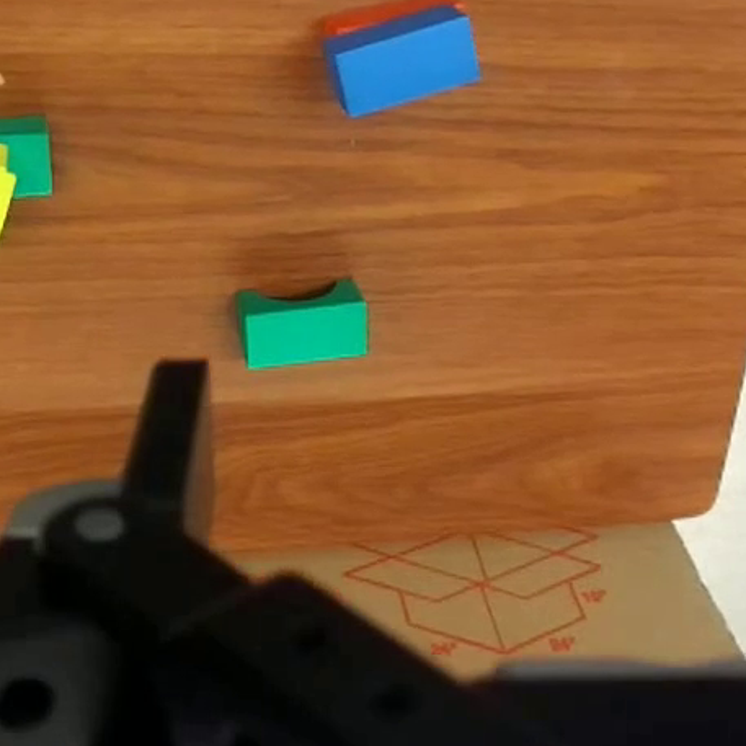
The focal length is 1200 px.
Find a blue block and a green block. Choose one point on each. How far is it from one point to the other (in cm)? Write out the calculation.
Blue block: at (407, 64), depth ≈ 54.6 cm
Green block: at (306, 328), depth ≈ 59.3 cm
Difference across the image ≈ 13.2 cm
Depth difference = 59.3 − 54.6 = 4.7 cm
Straight-line distance = √(difference across the image² + depth difference²) = √(13.2² + 4.7²) = 14.0 cm
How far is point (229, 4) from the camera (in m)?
0.539
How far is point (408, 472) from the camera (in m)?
0.661
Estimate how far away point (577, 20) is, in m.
0.575
